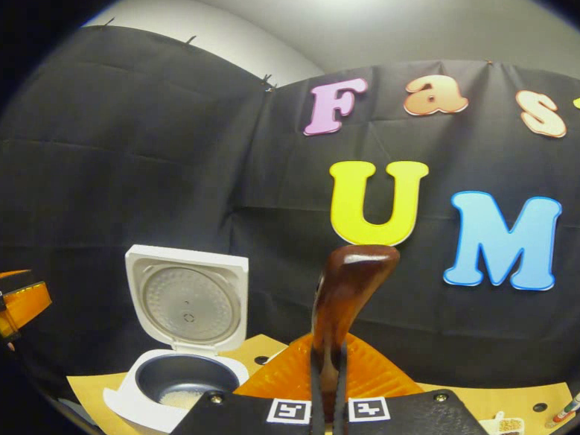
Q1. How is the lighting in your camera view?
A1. Bright and even enough to see clearly

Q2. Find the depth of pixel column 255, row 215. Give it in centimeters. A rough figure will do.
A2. Approximately 107 cm

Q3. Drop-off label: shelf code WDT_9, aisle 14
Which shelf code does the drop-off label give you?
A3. The label gives shelf code WDT_9.

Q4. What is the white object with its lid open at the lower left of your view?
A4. A rice cooker

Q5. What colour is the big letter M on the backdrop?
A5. Blue

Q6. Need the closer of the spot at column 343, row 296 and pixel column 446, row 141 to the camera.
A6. The spot at column 343, row 296

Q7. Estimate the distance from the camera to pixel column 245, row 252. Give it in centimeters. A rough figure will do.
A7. Approximately 106 cm

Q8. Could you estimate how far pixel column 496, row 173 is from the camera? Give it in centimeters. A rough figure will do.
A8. Approximately 49 cm

